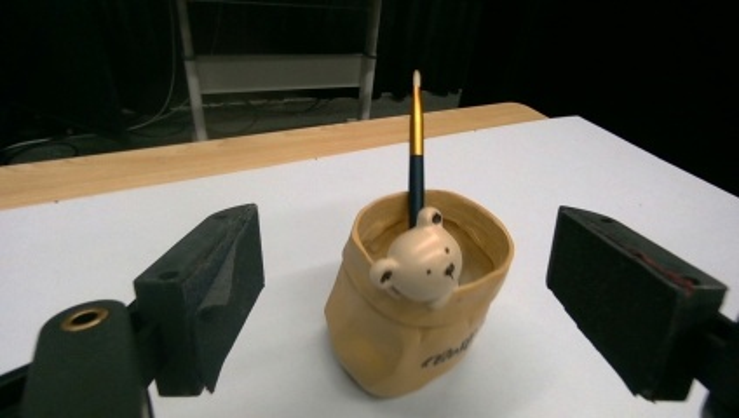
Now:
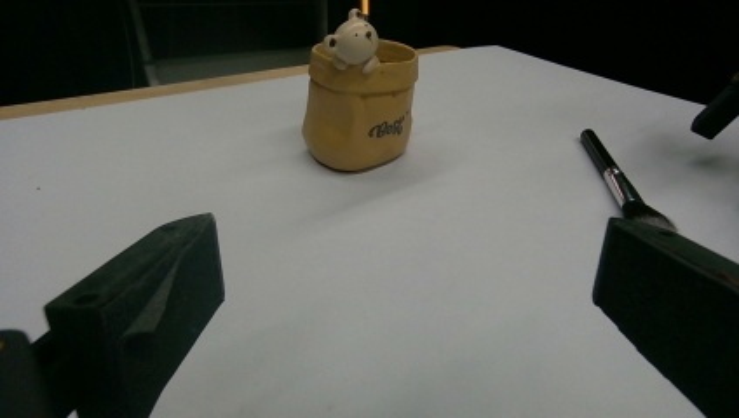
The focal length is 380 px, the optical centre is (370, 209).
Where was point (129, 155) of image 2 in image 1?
hidden
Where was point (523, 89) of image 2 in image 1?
[622, 206]
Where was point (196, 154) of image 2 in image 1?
hidden
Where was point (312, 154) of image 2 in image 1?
[336, 349]
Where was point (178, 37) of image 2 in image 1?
[225, 32]
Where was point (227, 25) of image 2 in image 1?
[276, 23]
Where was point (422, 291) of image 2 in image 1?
out of view
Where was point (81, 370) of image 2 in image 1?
on the gripper
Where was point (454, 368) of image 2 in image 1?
out of view
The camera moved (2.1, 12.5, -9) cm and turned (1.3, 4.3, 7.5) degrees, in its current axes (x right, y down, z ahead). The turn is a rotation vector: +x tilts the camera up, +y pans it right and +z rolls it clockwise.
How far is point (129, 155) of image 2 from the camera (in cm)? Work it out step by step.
Match in image 1: hidden, so can't triangulate
Estimated depth ≈ 28.3 cm
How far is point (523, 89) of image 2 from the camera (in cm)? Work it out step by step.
Match in image 1: (622, 206)
Lens distortion: small
With the camera's turn undone = (622, 206) rotated by (-1.3, -4.3, -7.5) degrees = (581, 185)
Disparity in y = 185 - 89 = 96 px
Pixels from centre = 185 - 209 = -24 px
Depth = (focal length * move down - pixels from centre * move ahead) / disparity = (380 * 12.5 - (-24) * (-9)) / 96 = (4750 - 216) / 96 = 4534 / 96 = 47.2 cm
